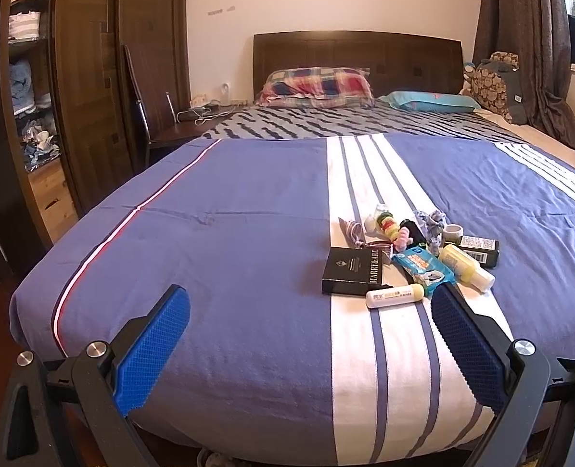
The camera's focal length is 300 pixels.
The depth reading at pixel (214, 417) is 10.2 inches.
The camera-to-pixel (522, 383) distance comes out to 1.8 inches.
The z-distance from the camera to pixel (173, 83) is 71.9 inches.
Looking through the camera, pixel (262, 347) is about 11.4 inches away.
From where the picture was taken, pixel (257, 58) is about 69.3 inches away.
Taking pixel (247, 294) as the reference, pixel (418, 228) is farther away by 3.4 inches.
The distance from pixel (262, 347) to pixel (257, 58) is 77.6 inches.
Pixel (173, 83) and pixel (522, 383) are 89.4 inches apart.
